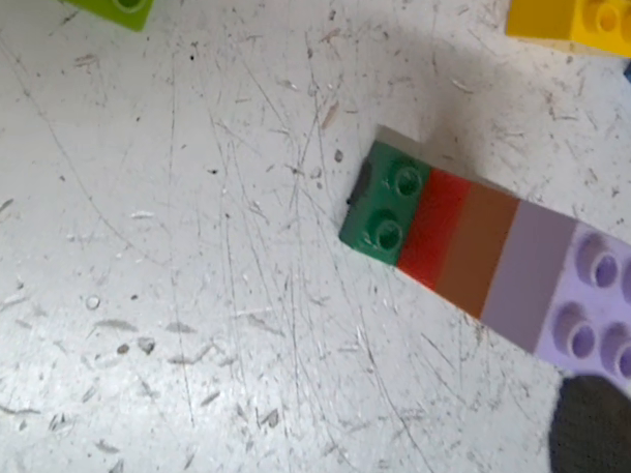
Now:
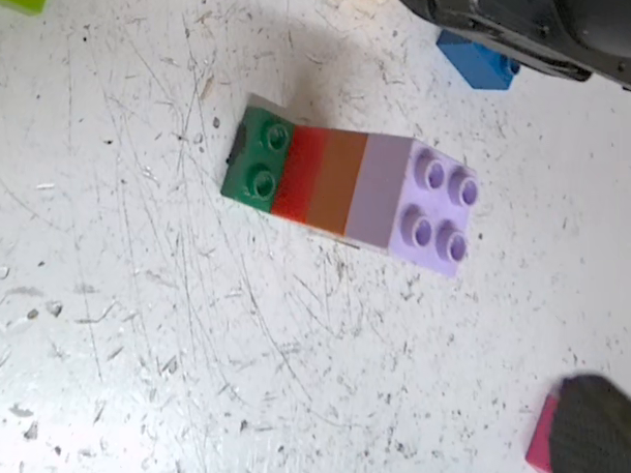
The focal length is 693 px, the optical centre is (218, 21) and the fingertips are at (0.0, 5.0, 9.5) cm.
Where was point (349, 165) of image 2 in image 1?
[494, 231]
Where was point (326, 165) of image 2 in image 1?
[466, 223]
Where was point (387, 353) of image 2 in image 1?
[531, 432]
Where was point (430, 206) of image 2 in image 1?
[596, 306]
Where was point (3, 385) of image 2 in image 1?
[89, 419]
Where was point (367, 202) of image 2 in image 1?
[513, 283]
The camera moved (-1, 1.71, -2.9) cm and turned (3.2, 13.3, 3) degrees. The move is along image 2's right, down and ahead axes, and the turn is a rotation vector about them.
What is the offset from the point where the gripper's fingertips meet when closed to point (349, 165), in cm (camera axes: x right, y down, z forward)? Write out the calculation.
Match in image 1: (494, 231)
Lens distortion: small
With the camera's turn undone = (494, 231) rotated by (-3.2, -13.3, -3) degrees = (335, 249)
Shift in y = 249 − 165 = 84 px
Pixels from centre = 249 − 21 = 228 px
Depth = (focal length × move down − pixels from centre × move ahead) ÷ shift = (693 × 1.71 − 228 × (-2.9)) ÷ 84 = (1185.03 − (-661.2)) ÷ 84 = 1846.23 ÷ 84 = 22.0 cm
Right of the camera ≈ 4.1 cm
Down from the camera ≈ 4.3 cm
From the fingertips = (right, down, depth) − fingertips = (4.1, 4.3, 22.0) − (0.0, 5.0, 9.5) = (4.1, -0.7, 12.5) cm
Between the fingers? no
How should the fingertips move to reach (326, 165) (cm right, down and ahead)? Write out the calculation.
Match in image 1: (466, 223)
Lens distortion: small
With the camera's turn undone = (466, 223) rotated by (-3.2, -13.3, -3) degrees = (309, 245)
Shift in y = 245 − 165 = 80 px
Pixels from centre = 245 − 21 = 224 px
Depth = (focal length × move down − pixels from centre × move ahead) ÷ shift = (693 × 1.71 − 224 × (-2.9)) ÷ 80 = (1185.03 − (-649.6)) ÷ 80 = 1834.63 ÷ 80 = 22.9 cm
Right of the camera ≈ 3.6 cm
Down from the camera ≈ 4.5 cm
From the fingertips = (right, down, depth) − fingertips = (3.6, 4.5, 22.9) − (0.0, 5.0, 9.5) = (3.6, -0.5, 13.4) cm
Between the fingers? no
